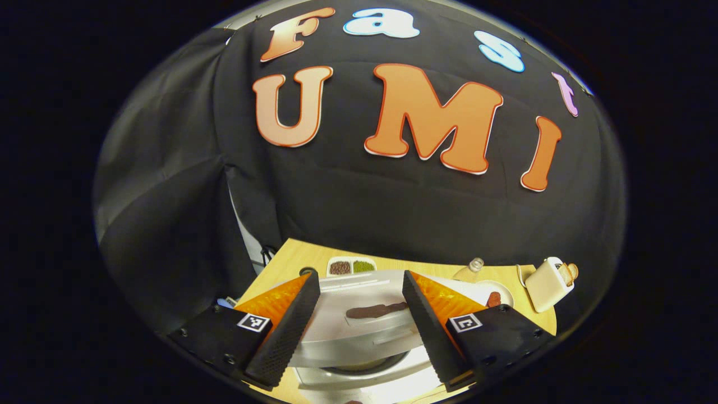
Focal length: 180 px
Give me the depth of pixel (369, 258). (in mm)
620 millimeters.

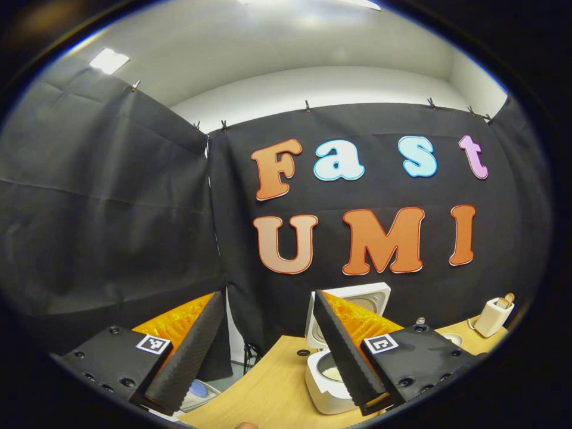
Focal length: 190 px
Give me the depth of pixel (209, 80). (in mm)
1084 millimeters.

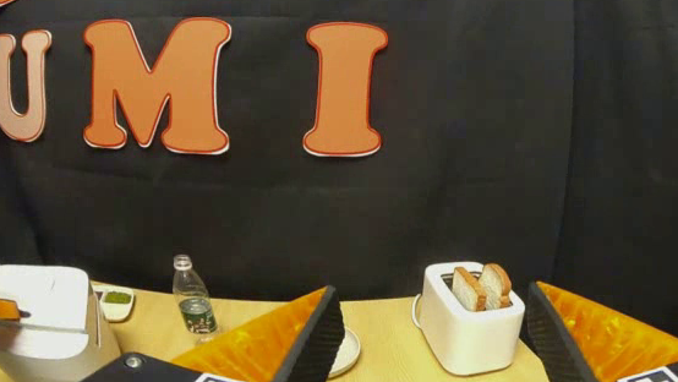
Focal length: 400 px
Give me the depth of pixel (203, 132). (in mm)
791 millimeters.

